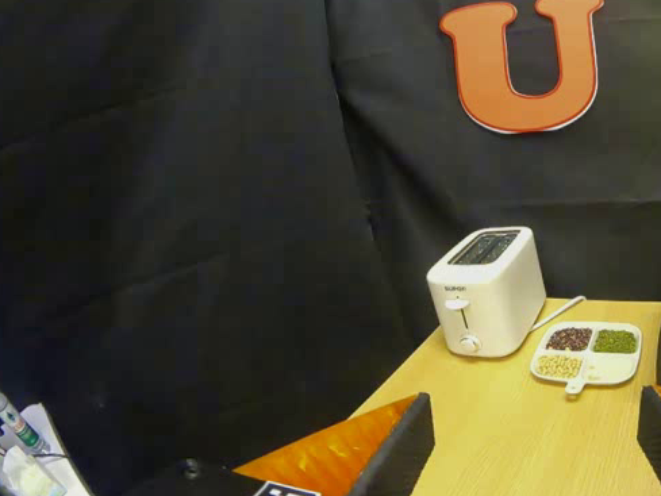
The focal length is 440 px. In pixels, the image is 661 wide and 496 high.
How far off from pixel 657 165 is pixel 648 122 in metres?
0.09

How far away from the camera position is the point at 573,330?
55.9cm

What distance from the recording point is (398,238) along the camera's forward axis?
0.94 meters

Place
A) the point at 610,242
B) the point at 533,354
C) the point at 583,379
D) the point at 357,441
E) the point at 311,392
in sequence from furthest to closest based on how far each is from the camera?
the point at 311,392, the point at 610,242, the point at 533,354, the point at 583,379, the point at 357,441

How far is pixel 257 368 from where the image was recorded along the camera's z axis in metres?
0.85

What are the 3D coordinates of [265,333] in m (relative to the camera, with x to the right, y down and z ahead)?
(-0.141, 0.186, 0.851)

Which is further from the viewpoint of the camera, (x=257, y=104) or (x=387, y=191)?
(x=387, y=191)

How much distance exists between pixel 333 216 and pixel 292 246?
0.365ft

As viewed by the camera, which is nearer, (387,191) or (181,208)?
(181,208)

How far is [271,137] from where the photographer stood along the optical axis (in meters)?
0.82

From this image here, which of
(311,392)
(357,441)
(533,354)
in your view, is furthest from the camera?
(311,392)

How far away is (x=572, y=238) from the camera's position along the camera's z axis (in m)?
0.69

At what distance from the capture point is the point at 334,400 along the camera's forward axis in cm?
93.9

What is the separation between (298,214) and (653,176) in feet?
2.20

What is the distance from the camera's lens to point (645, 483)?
0.29 meters

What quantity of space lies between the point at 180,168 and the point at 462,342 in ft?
1.90

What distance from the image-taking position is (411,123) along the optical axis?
2.651ft

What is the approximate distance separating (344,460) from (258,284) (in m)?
0.74

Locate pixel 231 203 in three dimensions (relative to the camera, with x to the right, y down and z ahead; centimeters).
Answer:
(-19.0, -8.6, 79.8)

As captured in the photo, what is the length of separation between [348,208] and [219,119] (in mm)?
340

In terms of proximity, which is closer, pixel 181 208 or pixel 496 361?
pixel 496 361

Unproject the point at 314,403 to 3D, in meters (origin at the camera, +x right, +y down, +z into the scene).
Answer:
(-0.066, 0.379, 0.914)

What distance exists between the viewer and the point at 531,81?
0.66 m
